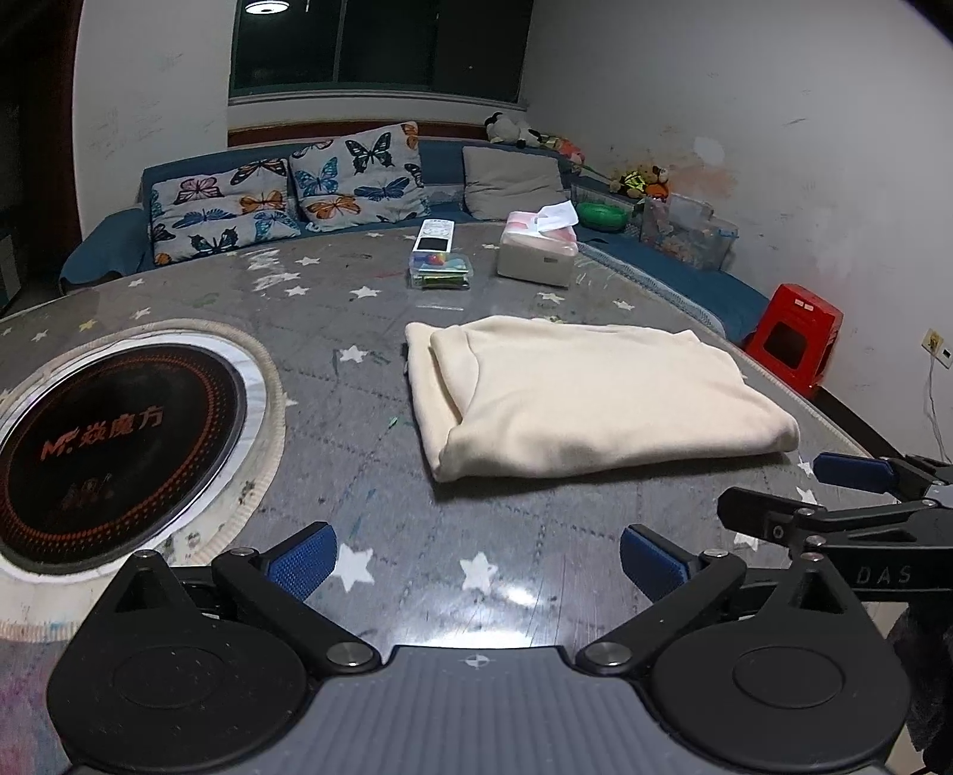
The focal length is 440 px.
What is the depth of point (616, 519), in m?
0.236
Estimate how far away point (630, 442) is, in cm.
25.3
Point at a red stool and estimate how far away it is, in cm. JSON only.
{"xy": [792, 343], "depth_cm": 143.4}
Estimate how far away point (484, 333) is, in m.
0.332
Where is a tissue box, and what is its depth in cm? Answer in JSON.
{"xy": [537, 257], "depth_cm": 47.6}
